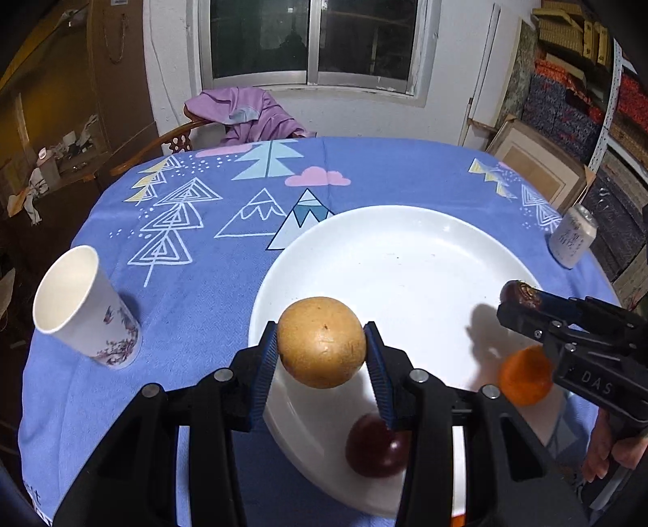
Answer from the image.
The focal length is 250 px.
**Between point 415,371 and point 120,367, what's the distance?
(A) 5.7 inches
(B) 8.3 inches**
B

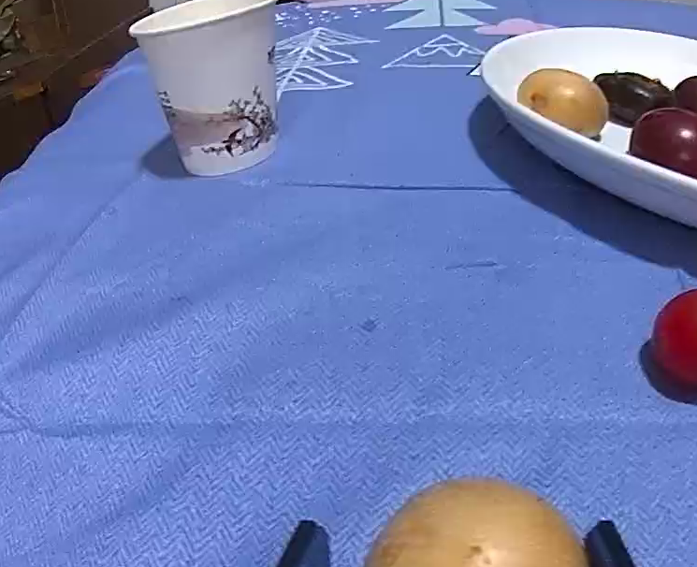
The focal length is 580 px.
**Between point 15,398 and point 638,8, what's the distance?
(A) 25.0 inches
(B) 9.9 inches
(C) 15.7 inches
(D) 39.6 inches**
A

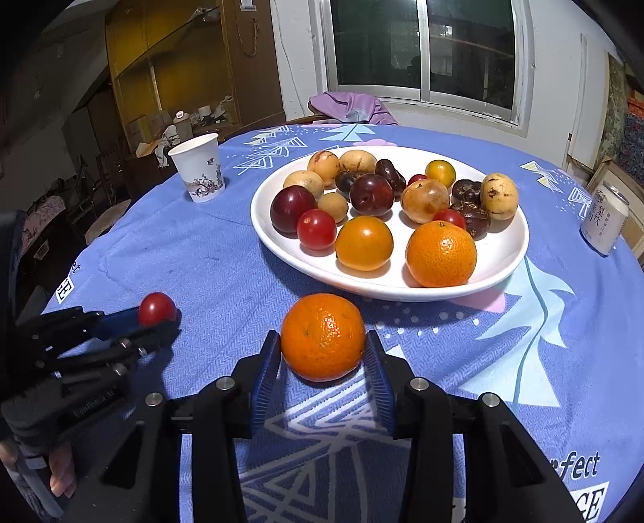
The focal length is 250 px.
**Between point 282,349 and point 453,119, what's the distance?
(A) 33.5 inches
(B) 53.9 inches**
B

